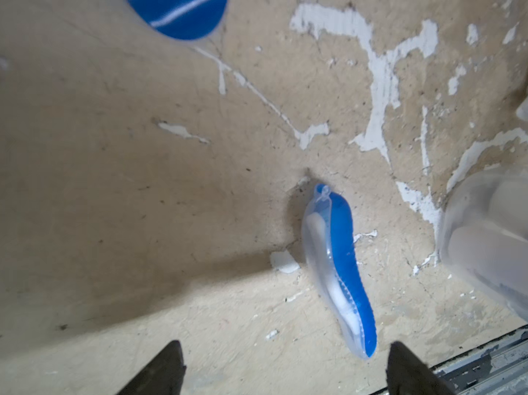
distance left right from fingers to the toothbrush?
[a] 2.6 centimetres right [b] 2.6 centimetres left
a
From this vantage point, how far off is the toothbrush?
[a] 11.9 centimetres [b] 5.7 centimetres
a
